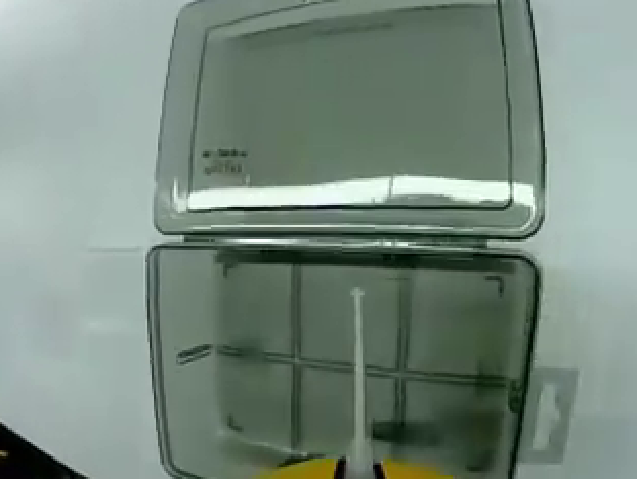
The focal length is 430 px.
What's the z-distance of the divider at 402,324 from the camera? 0.189 metres
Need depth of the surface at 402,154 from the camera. 0.167 metres
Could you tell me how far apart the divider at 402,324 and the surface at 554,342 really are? 0.069 metres
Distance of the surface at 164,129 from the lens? 0.194 metres
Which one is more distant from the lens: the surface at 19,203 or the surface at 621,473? the surface at 19,203
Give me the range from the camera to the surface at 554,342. 0.163 metres
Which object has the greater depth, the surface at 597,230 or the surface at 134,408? the surface at 134,408
